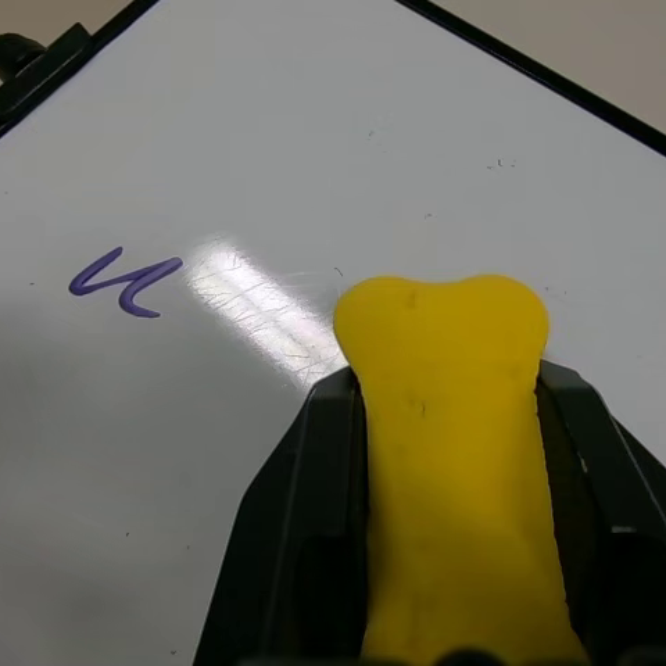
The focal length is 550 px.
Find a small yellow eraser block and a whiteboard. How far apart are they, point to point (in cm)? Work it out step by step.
Small yellow eraser block: pixel (465, 575), depth ≈ 7.1 cm
Whiteboard: pixel (304, 149), depth ≈ 12.4 cm
Gap across the image ≈ 7.8 cm
Depth gap = 12.4 - 7.1 = 5.3 cm
Total distance = √(gap across the image² + depth gap²) = √(7.8² + 5.3²) = 9.4 cm
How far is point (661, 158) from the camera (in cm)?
12.2
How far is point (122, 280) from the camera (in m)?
0.12
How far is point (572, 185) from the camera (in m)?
0.12
